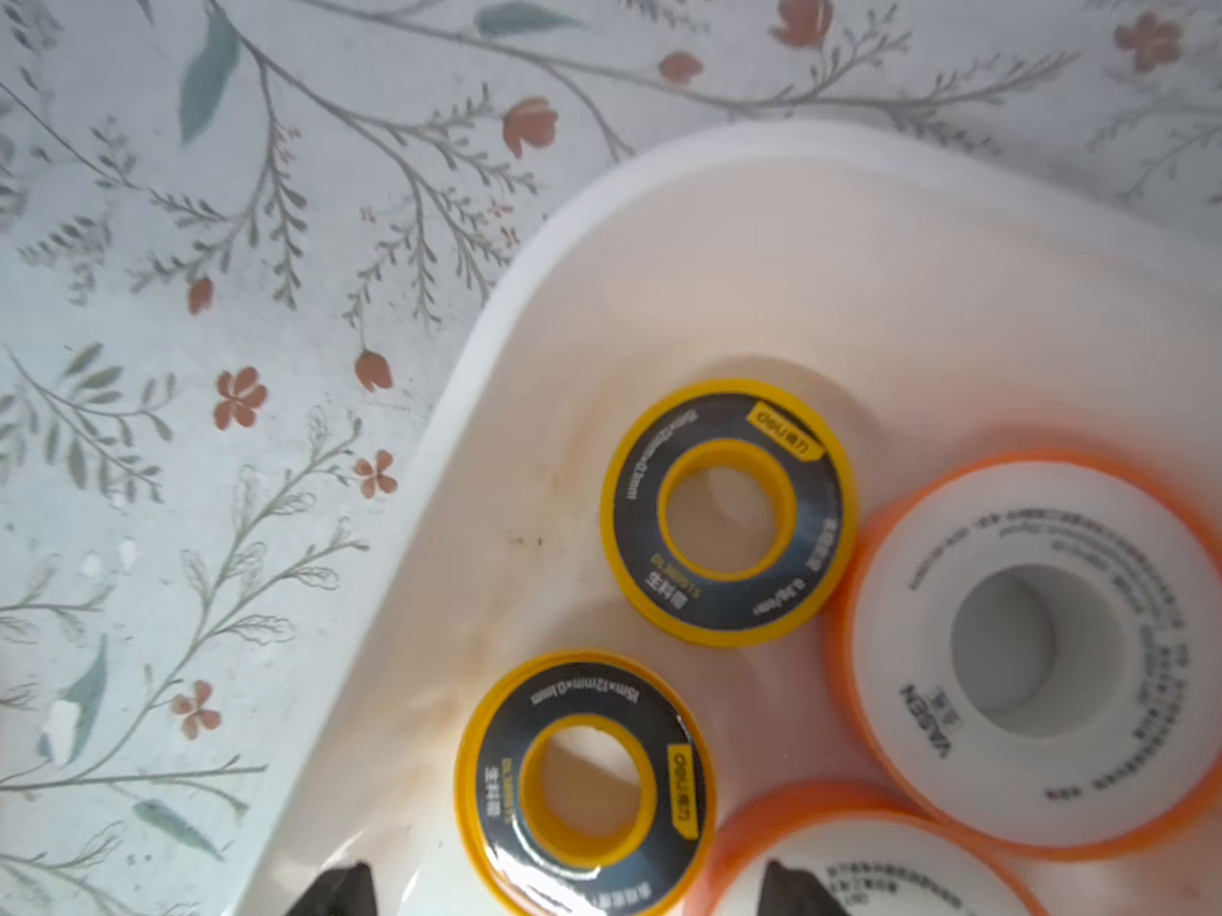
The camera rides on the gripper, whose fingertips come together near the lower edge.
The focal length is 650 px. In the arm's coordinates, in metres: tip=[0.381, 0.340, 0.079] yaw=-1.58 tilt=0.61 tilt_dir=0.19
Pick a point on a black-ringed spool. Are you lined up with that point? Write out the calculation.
Black-ringed spool: at (507, 807)
Spot straight below the gripper: (601, 801)
Offset right in the image ≈ -0.019 m
Offset up in the image ≈ 0.002 m
Image right, in the arm's axes = (cos(yaw), sin(yaw)) = (cos(-1.58), sin(-1.58)) = (-0.009, -1.000)
Image up, in the arm's axes = (-sin(yaw), cos(yaw)) = (1.000, -0.009)
Move = offset right × image right + offset up × image up = -0.019 × (-0.009, -1.000) + 0.002 × (1.000, -0.009) = (0.002, 0.019) m
Goal = tip + move = (0.381, 0.340) + (0.002, 0.019) = (0.383, 0.359) m
Distance to move = √(0.002² + 0.019²) = 0.019 m
Lined up (within 0.02 m)? 0.019 < 0.02, so yes
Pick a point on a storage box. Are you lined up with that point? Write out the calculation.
Storage box: at (950, 233)
Spot straight below the gripper: (601, 801)
Offset right in the image ≈ 0.060 m
Offset up in the image ≈ 0.097 m
Image right, in the arm's axes = (cos(yaw), sin(yaw)) = (cos(-1.58), sin(-1.58)) = (-0.009, -1.000)
Image up, in the arm's axes = (-sin(yaw), cos(yaw)) = (1.000, -0.009)
Move = offset right × image right + offset up × image up = 0.060 × (-0.009, -1.000) + 0.097 × (1.000, -0.009) = (0.096, -0.061) m
Goal = tip + move = (0.381, 0.340) + (0.096, -0.061) = (0.477, 0.279) m
Distance to move = √(0.096² + (-0.061)²) = 0.114 m
Lined up (within 0.02 m)? 0.114 ≥ 0.02, so no
